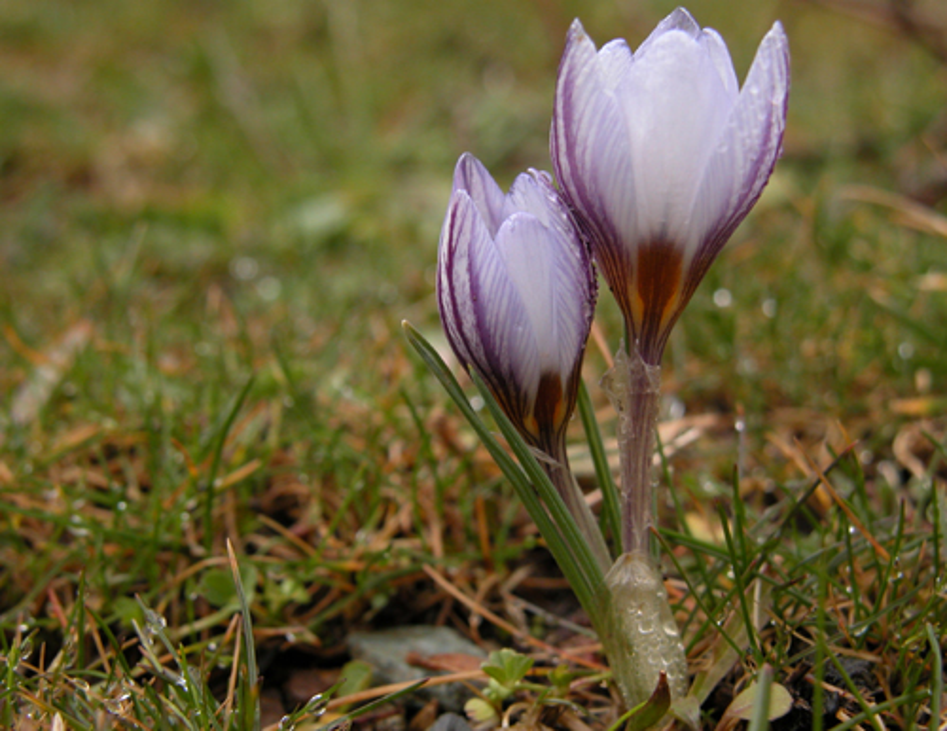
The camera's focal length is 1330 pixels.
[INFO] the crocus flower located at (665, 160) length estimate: 0.033 m.
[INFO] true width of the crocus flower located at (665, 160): 0.021 m.
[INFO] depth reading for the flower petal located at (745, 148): 0.128 m.
